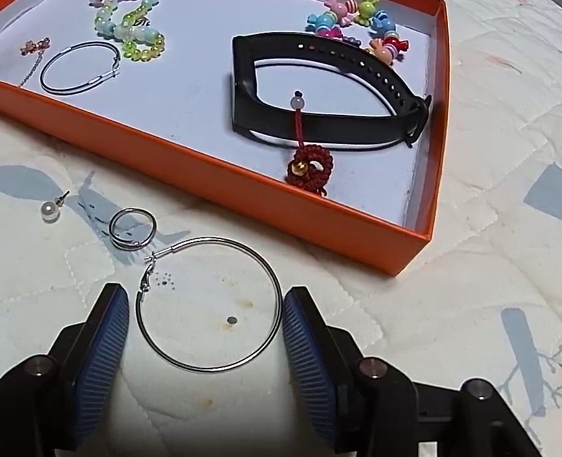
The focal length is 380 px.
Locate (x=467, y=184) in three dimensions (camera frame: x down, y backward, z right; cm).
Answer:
(-1.8, -15.9, 8.7)

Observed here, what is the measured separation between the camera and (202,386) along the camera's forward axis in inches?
4.29

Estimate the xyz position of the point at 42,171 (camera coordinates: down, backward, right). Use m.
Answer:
(-0.024, -0.143, -0.105)

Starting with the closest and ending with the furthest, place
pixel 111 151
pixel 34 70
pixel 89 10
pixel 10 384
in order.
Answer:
pixel 10 384
pixel 111 151
pixel 34 70
pixel 89 10

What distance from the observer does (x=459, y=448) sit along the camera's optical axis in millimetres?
64

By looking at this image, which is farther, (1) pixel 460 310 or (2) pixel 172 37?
(2) pixel 172 37

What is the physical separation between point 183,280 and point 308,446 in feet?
0.229

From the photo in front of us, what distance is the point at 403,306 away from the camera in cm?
12.8

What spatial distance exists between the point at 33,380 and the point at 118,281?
6.2 centimetres

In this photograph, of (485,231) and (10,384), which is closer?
(10,384)

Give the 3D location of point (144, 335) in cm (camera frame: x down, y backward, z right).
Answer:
(3.6, -11.5, -4.3)

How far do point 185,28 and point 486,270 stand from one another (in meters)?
0.205

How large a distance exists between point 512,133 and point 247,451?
0.647ft

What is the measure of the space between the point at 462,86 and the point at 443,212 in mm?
96

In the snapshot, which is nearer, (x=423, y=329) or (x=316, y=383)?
(x=316, y=383)

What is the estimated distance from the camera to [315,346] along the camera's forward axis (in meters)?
0.093

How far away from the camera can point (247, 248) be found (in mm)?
136

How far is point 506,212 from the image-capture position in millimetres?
151

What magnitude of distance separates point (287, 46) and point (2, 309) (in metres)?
0.177

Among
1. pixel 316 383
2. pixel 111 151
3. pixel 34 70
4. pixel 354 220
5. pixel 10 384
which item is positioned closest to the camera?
pixel 10 384

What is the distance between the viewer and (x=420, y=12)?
0.697 feet

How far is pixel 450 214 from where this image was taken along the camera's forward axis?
15.0 centimetres

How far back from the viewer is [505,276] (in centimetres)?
13.4
